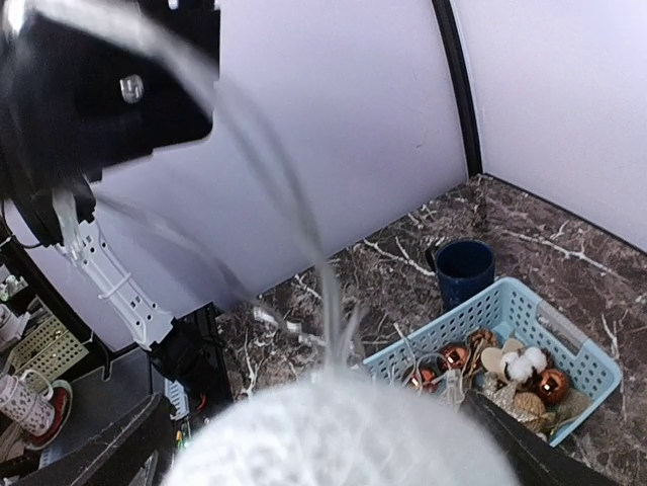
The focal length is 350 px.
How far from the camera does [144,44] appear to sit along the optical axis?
74 millimetres

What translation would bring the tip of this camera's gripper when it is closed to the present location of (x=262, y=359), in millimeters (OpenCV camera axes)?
(-88, 143, 462)

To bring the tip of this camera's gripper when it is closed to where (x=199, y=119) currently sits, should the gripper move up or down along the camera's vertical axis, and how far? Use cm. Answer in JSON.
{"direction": "up", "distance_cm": 9.4}

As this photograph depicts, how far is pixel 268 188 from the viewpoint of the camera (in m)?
0.661

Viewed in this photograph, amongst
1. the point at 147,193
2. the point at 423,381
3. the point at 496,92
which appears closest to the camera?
the point at 423,381

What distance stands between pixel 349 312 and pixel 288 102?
1.284 feet

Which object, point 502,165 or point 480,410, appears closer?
point 480,410

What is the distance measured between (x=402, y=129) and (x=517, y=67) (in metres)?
0.286

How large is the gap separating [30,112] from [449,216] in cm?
72.1

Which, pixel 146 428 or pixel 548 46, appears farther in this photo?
pixel 548 46

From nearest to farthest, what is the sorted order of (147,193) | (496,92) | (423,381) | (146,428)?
(146,428)
(423,381)
(147,193)
(496,92)

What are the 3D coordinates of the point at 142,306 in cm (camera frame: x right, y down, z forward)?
(-23.4, 8.5, 42.6)

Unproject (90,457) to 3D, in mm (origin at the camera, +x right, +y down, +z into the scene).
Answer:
(-50, 48, 56)

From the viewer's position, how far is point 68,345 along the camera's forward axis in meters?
0.656

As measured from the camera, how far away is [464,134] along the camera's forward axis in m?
0.773

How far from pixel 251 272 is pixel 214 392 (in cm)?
27.6

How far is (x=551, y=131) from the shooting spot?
542 millimetres

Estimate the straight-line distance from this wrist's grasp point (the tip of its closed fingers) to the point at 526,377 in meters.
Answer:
0.344

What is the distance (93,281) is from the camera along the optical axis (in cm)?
38.5

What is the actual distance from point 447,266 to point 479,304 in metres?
0.104

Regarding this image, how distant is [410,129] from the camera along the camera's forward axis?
0.723m

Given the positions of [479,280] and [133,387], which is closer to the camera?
[479,280]

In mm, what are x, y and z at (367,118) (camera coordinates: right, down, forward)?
(109, -256, 675)

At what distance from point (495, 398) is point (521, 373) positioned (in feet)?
0.144

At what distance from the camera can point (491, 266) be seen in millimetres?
433

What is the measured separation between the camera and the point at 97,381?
631 millimetres

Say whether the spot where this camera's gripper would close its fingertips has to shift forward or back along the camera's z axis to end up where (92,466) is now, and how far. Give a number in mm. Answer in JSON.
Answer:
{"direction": "back", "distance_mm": 40}
